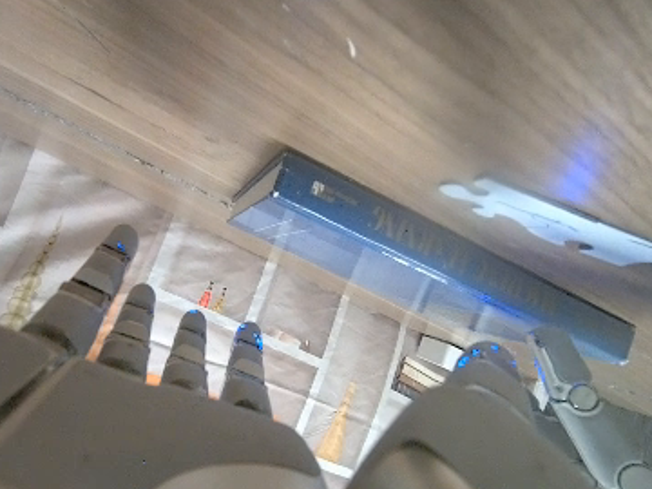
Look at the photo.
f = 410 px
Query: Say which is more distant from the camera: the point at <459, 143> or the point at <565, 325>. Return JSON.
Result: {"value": "point at <565, 325>"}
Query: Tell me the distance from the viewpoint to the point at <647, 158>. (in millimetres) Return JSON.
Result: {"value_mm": 133}
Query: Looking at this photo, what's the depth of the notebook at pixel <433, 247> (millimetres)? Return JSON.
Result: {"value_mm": 223}
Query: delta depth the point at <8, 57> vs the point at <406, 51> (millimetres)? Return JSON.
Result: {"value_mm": 101}
